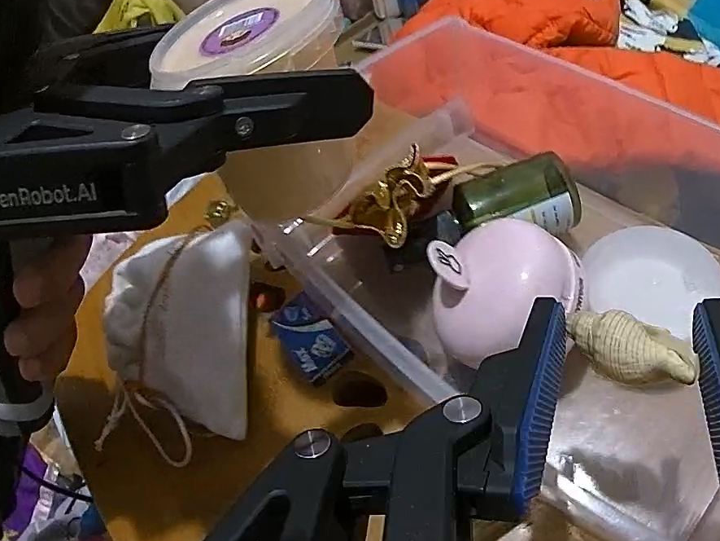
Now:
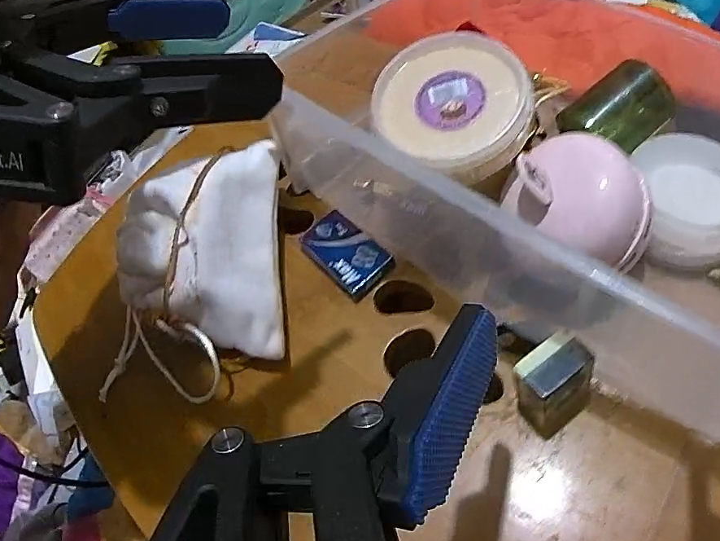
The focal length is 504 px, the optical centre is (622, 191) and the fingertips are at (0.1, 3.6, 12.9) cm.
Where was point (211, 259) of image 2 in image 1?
[180, 340]
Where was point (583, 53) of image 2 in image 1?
[567, 113]
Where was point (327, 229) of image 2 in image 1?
[294, 312]
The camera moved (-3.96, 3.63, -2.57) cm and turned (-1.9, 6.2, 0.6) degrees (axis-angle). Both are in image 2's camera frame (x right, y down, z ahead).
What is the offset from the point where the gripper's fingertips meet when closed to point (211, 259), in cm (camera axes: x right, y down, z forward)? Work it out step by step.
Same point in image 1: (180, 340)
Lens distortion: too large to triangulate
Estimated depth ≈ 15.1 cm
Right of the camera ≈ -16.5 cm
Down from the camera ≈ 2.8 cm
From the fingertips = (right, down, depth) − fingertips = (-16.5, 2.8, 15.1) − (0.1, 3.6, 12.9) = (-16.6, -0.8, 2.2) cm
Between the fingers? no
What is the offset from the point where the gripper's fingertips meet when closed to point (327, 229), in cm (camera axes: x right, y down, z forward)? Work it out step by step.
Same point in image 1: (294, 312)
Lens distortion: too large to triangulate
Estimated depth ≈ 21.4 cm
Right of the camera ≈ -14.3 cm
Down from the camera ≈ 1.9 cm
From the fingertips = (right, down, depth) − fingertips = (-14.3, 1.9, 21.4) − (0.1, 3.6, 12.9) = (-14.4, -1.7, 8.5) cm
Between the fingers? no
